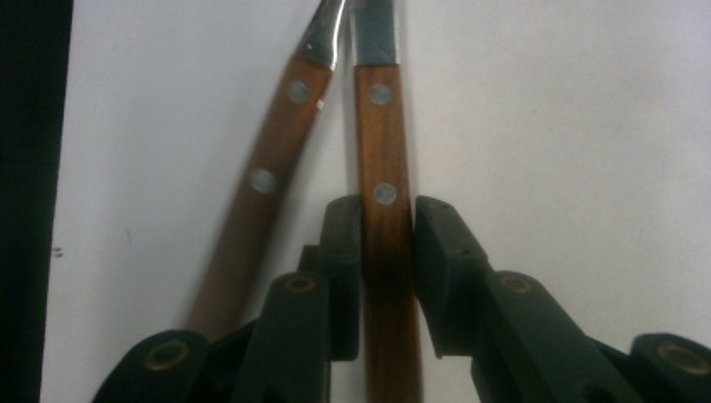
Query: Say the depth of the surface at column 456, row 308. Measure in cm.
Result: 7.1 centimetres or so.
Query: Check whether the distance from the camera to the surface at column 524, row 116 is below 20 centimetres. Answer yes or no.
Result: yes
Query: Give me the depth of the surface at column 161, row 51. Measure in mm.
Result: Depth: 110 millimetres.
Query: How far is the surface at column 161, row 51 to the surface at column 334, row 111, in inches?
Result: It's about 2.2 inches.
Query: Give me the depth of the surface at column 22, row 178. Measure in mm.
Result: It's roughly 105 millimetres from the lens.
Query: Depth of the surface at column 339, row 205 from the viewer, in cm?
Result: Approximately 8.9 centimetres.
